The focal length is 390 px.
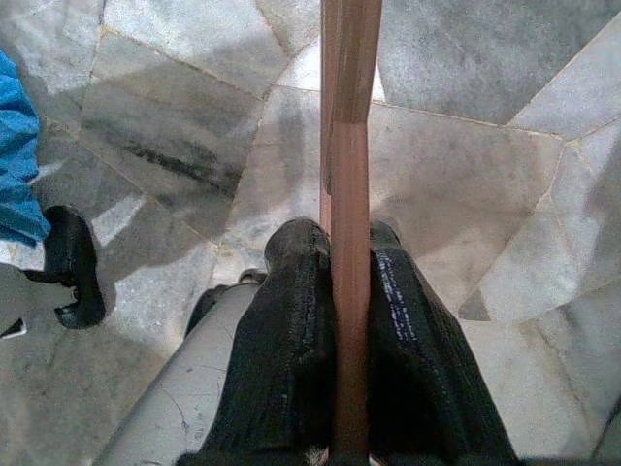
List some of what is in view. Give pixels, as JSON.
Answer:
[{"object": "pink hanger", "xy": [347, 116]}]

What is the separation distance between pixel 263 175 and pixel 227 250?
136 millimetres

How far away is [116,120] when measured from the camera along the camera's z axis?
61.1 cm

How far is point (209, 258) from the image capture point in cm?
63.7

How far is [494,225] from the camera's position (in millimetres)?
656

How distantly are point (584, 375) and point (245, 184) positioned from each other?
67.2 centimetres

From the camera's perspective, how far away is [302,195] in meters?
0.64

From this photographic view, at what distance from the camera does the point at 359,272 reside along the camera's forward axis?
0.07m

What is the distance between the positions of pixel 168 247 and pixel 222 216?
0.10 m

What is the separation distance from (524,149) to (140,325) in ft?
2.28

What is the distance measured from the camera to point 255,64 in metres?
0.61

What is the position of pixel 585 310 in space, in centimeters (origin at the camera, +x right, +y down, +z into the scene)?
(47.5, 14.3, 67.7)

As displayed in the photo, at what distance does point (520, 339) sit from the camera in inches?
26.73

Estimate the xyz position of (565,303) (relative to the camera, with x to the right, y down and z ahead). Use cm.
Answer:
(43.9, 13.1, 67.6)

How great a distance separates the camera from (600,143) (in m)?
0.65
